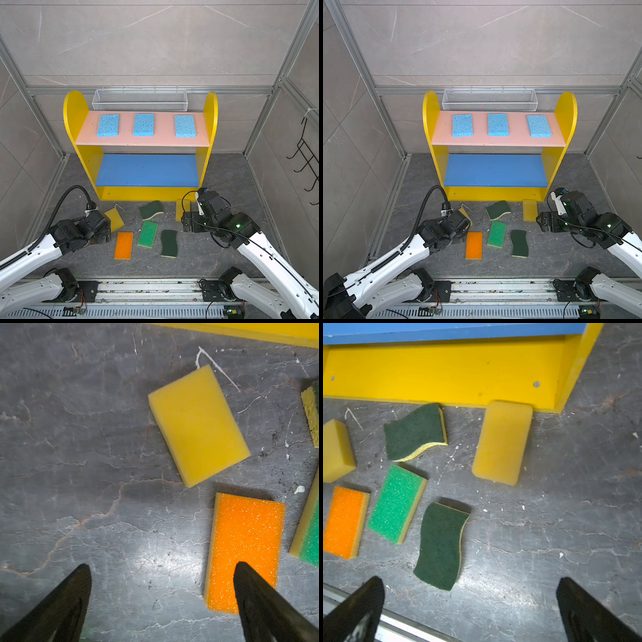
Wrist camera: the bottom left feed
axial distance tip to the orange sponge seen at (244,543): 7.3 centimetres
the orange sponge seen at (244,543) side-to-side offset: right by 8.7 centimetres
